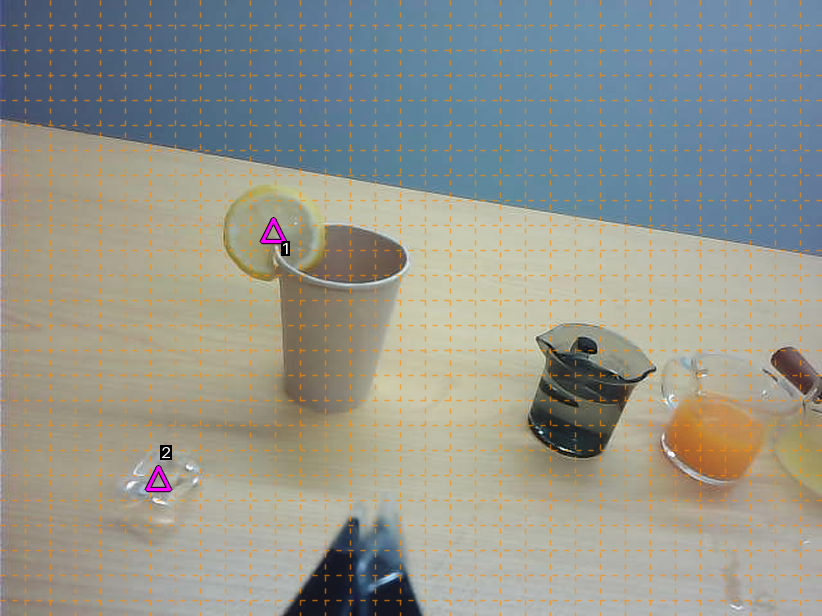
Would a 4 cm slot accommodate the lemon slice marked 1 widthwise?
No
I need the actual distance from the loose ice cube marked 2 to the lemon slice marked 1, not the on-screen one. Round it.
13 cm
